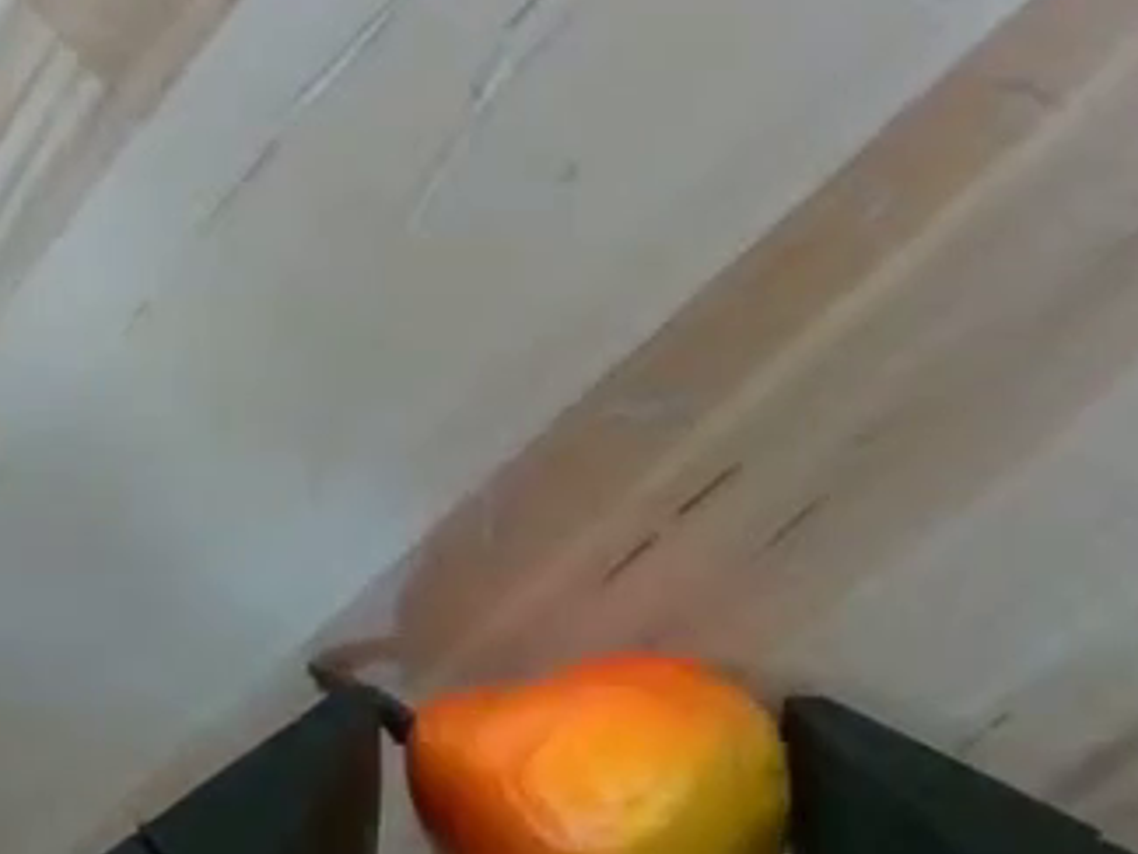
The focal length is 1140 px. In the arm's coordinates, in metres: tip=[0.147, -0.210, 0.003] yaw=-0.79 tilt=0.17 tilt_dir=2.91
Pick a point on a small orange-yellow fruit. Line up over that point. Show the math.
Small orange-yellow fruit: pixel (600, 827)
Going straight down, the gripper lands at: (583, 740)
Error right in the image ≈ 0.002 m
Error up in the image ≈ 0.006 m, after correcting for the viewing angle (in raw pixels, the point is below the landing spot)
Image right, in the arm's axes = (cos(yaw), sin(yaw)) = (cos(-0.79), sin(-0.79)) = (0.704, -0.710)
Image up, in the arm's axes = (-sin(yaw), cos(yaw)) = (0.710, 0.704)
Move = error right × image right + error up × image up = 0.002 × (0.704, -0.710) + 0.006 × (0.710, 0.704) = (0.006, 0.003) m
New position = tip + move = (0.147, -0.210) + (0.006, 0.003) = (0.153, -0.207) m
Distance to move = √(0.006² + 0.003²) = 0.007 m
Lined up before the move (within 0.02 m)? 0.007 < 0.02, so yes
